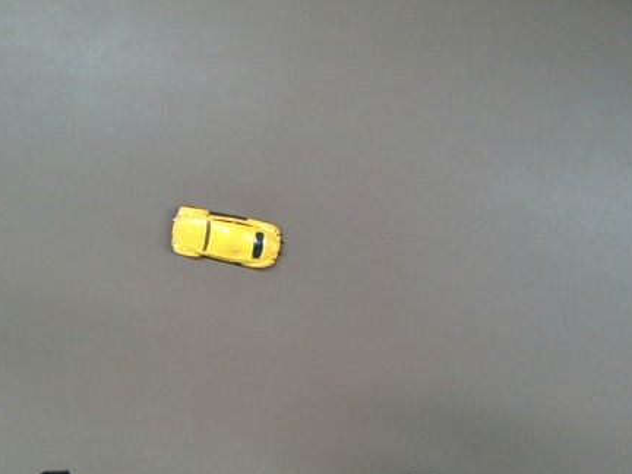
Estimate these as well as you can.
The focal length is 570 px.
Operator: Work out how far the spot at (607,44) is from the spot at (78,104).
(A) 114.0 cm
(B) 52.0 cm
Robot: (B) 52.0 cm
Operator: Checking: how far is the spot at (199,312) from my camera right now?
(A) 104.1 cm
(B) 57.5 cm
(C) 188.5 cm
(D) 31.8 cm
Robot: (B) 57.5 cm
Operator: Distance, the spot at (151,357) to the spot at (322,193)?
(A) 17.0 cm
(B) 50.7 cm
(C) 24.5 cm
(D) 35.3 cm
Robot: (C) 24.5 cm
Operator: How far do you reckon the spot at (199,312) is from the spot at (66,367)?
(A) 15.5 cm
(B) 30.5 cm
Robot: (A) 15.5 cm
